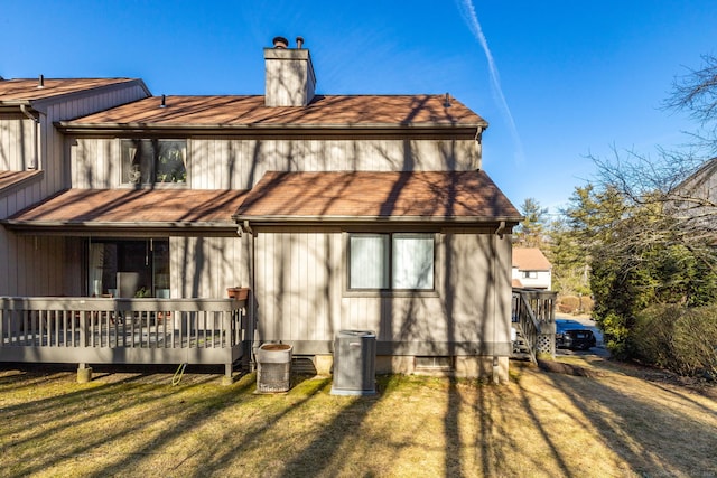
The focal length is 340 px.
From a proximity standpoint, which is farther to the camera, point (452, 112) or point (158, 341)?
point (452, 112)

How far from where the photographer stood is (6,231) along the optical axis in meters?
7.05

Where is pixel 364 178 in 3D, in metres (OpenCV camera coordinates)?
(0.15, -1.44, 8.08)

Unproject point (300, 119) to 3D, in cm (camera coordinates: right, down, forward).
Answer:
(-147, -305, 866)

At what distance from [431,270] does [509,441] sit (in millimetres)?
3171

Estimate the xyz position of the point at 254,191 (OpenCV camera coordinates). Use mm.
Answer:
(-2255, -1024, 7406)

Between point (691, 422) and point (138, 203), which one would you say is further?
point (138, 203)

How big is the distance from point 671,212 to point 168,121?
12377 mm

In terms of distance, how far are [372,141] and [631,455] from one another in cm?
732

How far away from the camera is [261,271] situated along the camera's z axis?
6.85 metres

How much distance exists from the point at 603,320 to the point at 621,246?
12.0ft

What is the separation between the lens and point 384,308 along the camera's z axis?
266 inches

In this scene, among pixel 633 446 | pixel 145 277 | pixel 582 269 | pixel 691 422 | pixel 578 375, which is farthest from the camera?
pixel 582 269

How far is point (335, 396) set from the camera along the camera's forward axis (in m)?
5.78

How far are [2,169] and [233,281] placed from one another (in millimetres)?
6169

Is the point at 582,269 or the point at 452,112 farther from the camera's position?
the point at 582,269

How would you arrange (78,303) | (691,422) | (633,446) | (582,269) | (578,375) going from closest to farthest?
(633,446) < (691,422) < (78,303) < (578,375) < (582,269)

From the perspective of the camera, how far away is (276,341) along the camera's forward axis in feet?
22.3

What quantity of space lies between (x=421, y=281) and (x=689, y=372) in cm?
669

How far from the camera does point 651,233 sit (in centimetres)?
809

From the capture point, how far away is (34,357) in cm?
620

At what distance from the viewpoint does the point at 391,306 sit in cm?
675

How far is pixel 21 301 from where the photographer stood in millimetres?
6203
